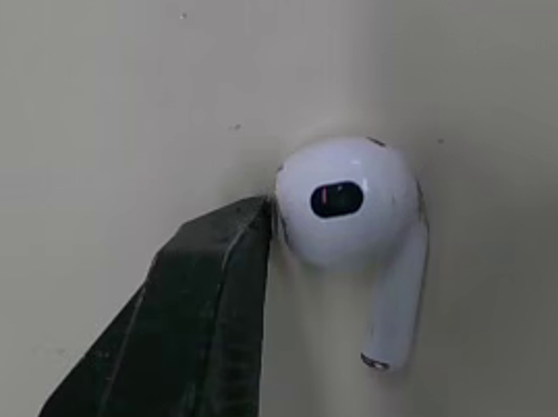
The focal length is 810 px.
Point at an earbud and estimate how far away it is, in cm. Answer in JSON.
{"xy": [349, 191], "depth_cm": 10.0}
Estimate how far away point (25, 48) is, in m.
0.104
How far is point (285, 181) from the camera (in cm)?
10.2
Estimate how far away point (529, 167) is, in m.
0.107
